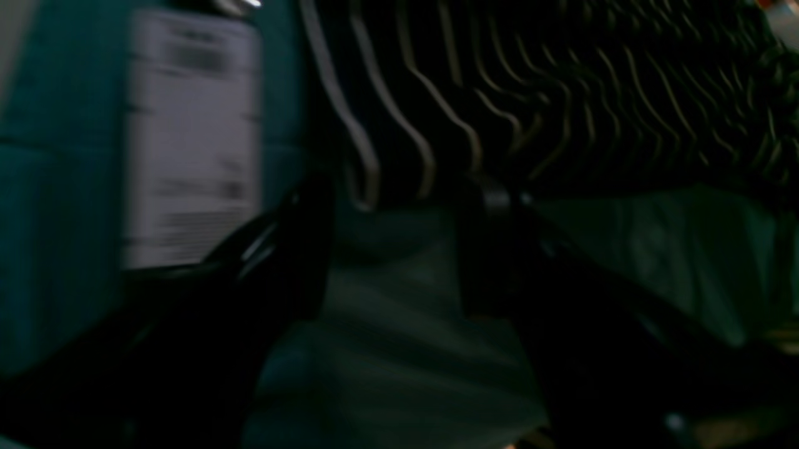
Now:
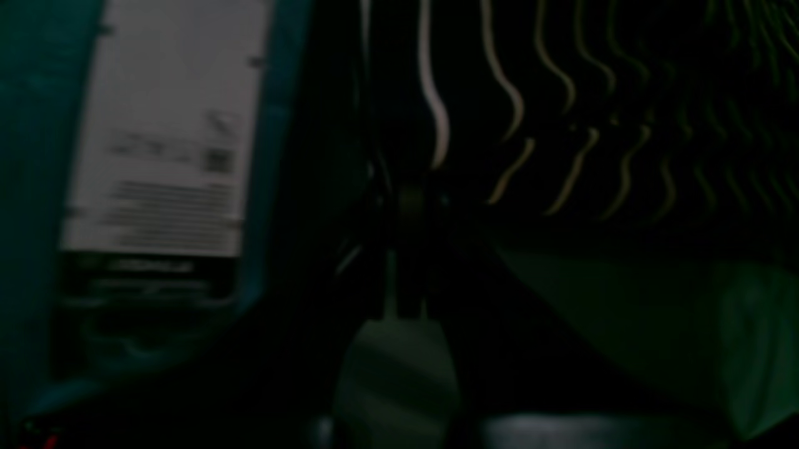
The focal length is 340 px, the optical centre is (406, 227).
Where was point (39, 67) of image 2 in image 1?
[83, 141]
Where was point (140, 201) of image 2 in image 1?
[180, 226]
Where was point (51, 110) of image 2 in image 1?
[97, 171]
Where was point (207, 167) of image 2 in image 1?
[227, 196]
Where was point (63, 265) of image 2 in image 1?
[131, 280]
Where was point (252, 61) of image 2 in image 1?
[244, 116]
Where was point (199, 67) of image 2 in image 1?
[207, 125]
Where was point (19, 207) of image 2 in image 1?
[84, 246]
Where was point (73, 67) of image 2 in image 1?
[109, 137]
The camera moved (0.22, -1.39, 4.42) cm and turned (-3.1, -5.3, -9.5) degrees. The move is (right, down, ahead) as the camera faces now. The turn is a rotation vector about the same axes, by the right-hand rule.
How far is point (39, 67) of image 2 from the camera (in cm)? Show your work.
Same point in image 1: (83, 141)
Lens distortion: too large to triangulate
Depth by eye ≈ 10.2 cm
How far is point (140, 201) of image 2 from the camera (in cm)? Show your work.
Same point in image 1: (180, 226)
Lens distortion: small
With the camera's turn undone = (180, 226) rotated by (3.1, 5.3, 9.5) degrees = (226, 175)
Disparity in x = 226 - 140 = 86 px
Pixels from centre = 226 - 406 = -180 px
Depth = (focal length × move right - pixels from centre × move ahead) / disparity = (340 × 0.22 - (-180) × 4.42) / 86 = (74.8 - (-795.6)) / 86 = 870.4 / 86 = 10.1 cm
